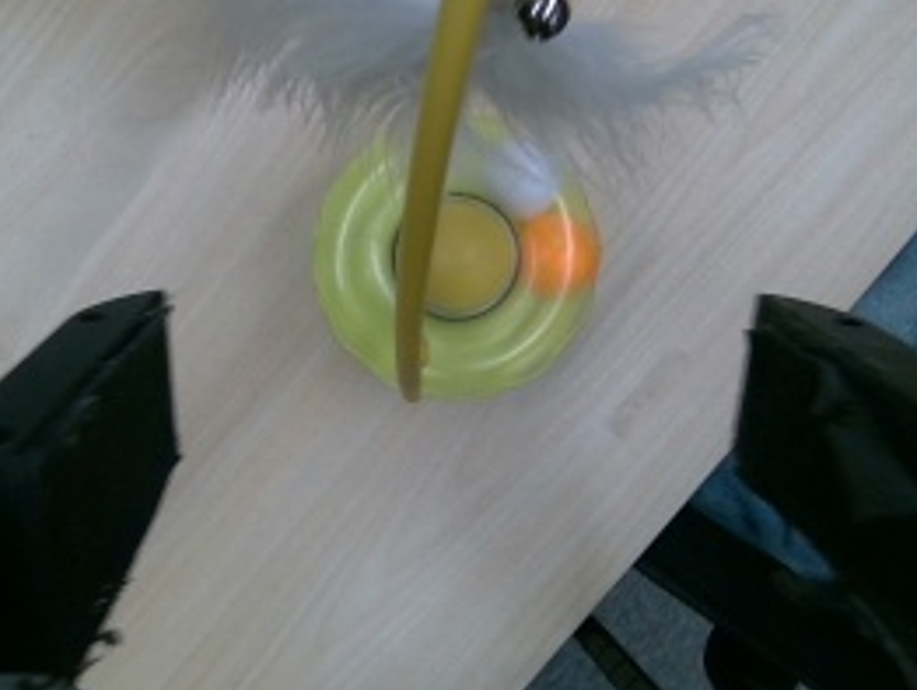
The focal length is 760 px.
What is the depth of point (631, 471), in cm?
28.3
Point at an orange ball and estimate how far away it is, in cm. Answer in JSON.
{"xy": [561, 243], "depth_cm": 23.2}
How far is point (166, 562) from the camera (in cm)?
28.9
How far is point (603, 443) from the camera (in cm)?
28.2
